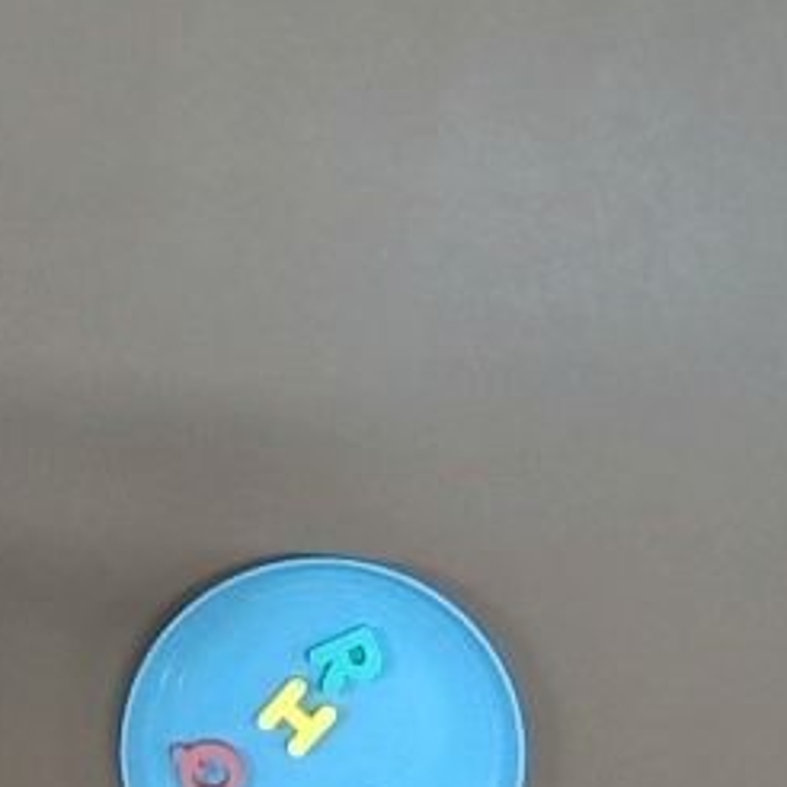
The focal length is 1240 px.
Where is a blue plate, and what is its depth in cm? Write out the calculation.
Location: (324, 747)
Opposite edges: (123, 753), (523, 753)
Size in the image = 523 - 123 = 400 px
Physical size: about 19.6 cm
Distance = focal length * physical size / size in the image = 1240 * 19.6 / 400 = 60.8 cm
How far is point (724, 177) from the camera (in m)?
0.60
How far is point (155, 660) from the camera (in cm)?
60.1
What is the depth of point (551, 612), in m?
0.62
